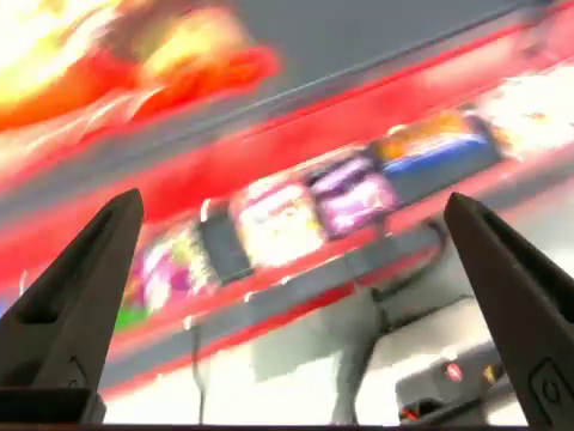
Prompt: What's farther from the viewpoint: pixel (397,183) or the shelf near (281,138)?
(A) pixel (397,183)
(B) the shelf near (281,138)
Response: A

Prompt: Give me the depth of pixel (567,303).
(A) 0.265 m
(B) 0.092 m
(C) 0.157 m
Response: B

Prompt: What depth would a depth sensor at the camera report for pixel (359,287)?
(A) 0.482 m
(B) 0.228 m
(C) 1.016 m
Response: C

